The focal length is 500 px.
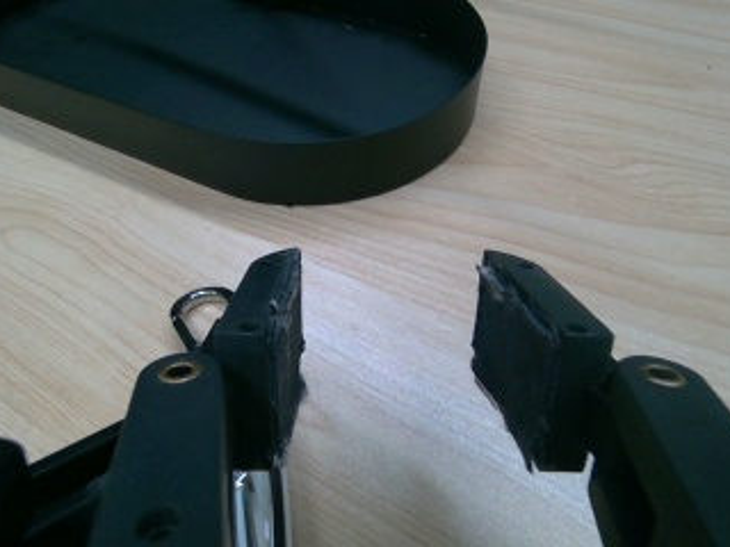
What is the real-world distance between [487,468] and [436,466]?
1.3cm

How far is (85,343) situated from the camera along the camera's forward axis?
0.512 ft

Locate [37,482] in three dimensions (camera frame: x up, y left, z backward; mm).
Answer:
(-26, 41, -60)

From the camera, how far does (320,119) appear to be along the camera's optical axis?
226 millimetres

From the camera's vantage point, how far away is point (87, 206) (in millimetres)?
195

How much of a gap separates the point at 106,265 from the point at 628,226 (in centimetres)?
19.2

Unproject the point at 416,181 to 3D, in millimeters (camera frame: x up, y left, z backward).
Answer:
(37, -21, -202)

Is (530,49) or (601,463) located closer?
(601,463)

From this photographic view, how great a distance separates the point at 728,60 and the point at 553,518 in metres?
0.26

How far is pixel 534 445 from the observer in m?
0.08

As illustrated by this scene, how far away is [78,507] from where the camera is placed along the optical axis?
60 millimetres

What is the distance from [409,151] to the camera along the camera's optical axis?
186mm

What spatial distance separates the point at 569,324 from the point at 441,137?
134 mm

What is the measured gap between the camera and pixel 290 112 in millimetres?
230

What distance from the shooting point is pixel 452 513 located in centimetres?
12.5

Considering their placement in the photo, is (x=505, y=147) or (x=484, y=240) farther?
(x=505, y=147)

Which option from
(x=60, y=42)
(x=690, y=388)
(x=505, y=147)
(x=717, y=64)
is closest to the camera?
(x=690, y=388)
